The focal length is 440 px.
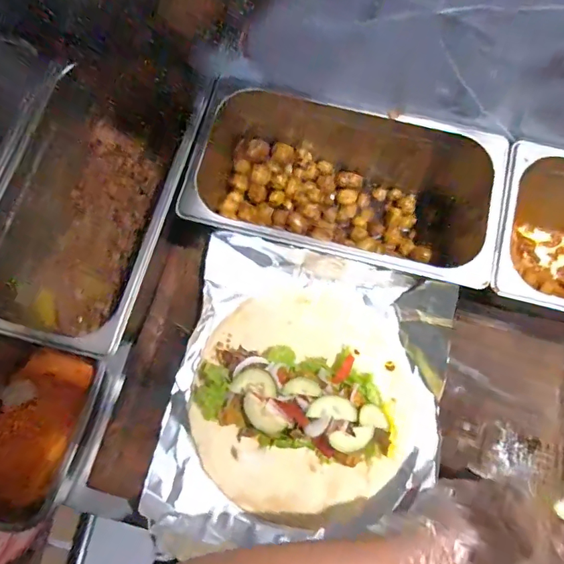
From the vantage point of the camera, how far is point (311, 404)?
443 mm

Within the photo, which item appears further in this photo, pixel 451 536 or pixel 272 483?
pixel 272 483

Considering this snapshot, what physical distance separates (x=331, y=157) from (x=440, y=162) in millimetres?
141

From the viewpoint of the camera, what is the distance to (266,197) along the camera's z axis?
1.863 feet

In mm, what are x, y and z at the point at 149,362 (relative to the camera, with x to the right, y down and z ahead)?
(-150, 91, 504)

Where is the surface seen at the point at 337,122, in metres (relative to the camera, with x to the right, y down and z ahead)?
(0.069, -0.197, 0.548)

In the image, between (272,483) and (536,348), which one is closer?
(272,483)

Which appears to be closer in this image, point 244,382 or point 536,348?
point 244,382

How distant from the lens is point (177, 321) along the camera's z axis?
51.1 cm

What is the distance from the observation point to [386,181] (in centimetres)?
58.7

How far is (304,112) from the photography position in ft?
1.779

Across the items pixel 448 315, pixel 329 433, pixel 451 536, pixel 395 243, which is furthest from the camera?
pixel 395 243

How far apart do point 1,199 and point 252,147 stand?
280mm

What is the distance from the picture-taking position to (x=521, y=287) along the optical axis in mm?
439

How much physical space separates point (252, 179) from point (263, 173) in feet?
0.050

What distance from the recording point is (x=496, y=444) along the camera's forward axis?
1.605 feet

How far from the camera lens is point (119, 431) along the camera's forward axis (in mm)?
477

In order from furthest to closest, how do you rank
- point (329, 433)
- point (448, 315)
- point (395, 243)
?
point (395, 243), point (448, 315), point (329, 433)

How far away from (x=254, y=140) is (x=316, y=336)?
9.93 inches

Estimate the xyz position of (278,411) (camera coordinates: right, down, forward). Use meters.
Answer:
(-0.003, 0.129, 0.443)

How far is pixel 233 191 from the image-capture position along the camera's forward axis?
569mm

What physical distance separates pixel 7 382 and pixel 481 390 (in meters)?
0.516

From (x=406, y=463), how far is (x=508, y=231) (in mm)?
266
